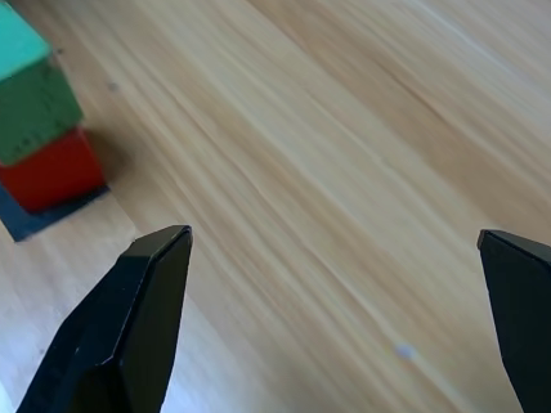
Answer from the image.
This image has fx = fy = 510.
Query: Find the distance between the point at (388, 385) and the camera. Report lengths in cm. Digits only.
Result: 19.9
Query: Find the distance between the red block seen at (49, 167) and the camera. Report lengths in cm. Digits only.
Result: 22.6
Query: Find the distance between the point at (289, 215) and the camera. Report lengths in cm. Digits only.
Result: 24.2
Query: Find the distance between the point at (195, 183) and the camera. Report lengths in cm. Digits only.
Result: 25.2
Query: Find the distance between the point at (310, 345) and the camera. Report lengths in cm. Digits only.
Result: 20.9
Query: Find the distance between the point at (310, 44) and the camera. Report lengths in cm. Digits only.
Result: 29.9
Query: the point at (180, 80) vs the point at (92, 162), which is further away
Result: point at (180, 80)
